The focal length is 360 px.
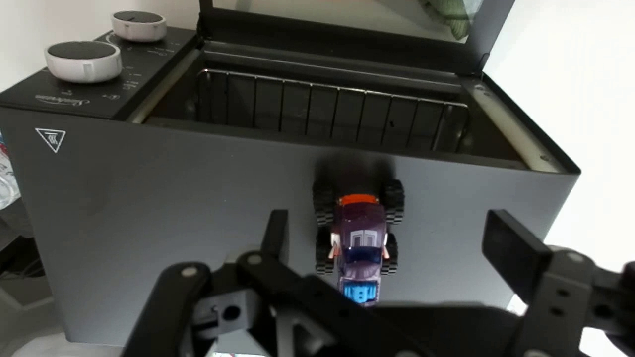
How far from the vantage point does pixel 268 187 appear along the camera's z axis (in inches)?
9.10

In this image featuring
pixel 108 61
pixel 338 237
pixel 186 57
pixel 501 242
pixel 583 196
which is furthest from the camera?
pixel 583 196

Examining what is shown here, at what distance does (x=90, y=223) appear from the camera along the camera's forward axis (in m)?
0.25

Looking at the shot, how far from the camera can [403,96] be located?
12.79 inches

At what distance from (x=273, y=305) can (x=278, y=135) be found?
142 mm

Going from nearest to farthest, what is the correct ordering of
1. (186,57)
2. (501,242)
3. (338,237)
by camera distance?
(501,242), (338,237), (186,57)

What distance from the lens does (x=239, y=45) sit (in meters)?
0.36

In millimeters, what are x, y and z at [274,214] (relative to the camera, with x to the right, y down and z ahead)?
(-18, 13, 148)

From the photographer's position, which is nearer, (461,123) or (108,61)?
(108,61)

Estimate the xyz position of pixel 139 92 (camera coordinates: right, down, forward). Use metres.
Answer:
(-0.120, -0.059, 0.242)

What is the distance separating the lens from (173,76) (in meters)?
0.29

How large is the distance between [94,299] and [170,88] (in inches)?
6.80

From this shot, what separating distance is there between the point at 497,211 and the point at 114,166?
8.43 inches

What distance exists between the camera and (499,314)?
93 mm

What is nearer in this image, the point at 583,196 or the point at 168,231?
the point at 168,231

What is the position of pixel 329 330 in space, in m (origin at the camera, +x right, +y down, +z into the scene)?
(0.002, 0.033, 0.079)

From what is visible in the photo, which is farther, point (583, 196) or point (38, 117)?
point (583, 196)

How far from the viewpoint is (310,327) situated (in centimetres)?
8.4

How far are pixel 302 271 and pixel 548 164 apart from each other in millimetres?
184

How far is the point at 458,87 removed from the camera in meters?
0.35

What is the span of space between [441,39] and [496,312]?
334 millimetres

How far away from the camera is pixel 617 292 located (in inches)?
4.34

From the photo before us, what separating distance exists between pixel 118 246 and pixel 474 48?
35.2 centimetres
